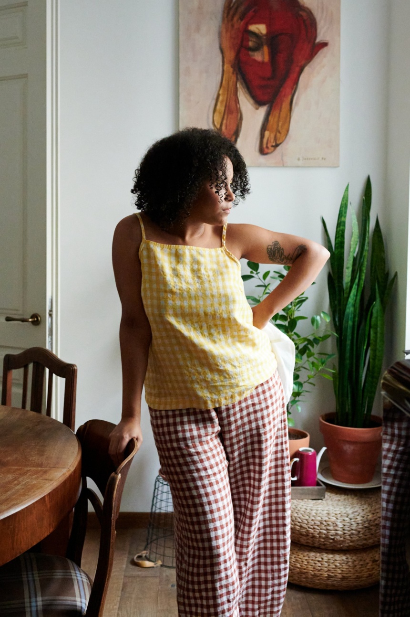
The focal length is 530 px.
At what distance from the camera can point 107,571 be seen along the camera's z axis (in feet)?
3.49

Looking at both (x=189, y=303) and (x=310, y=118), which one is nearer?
(x=189, y=303)

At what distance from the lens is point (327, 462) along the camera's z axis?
2580mm

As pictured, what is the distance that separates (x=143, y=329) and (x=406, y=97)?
1633 millimetres

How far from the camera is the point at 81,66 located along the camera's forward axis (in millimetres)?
2512

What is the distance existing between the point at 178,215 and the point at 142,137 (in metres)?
1.20

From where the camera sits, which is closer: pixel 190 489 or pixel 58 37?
pixel 190 489

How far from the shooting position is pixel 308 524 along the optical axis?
2115mm

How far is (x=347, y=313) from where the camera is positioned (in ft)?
7.79

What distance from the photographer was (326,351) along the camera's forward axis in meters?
2.61

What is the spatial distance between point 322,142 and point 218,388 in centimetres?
155

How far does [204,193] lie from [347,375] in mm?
1274

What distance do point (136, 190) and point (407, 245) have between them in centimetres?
127

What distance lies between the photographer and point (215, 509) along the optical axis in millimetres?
1434

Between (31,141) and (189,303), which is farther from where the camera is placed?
(31,141)

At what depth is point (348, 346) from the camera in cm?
239

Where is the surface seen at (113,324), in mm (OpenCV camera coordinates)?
(-445, 80, 2602)

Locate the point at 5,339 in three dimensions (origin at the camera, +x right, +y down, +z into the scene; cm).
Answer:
(-95, 15, 253)

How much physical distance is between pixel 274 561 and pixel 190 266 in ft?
3.11

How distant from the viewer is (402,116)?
7.75ft

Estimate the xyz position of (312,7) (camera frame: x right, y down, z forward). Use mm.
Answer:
(499, -1398, 2484)
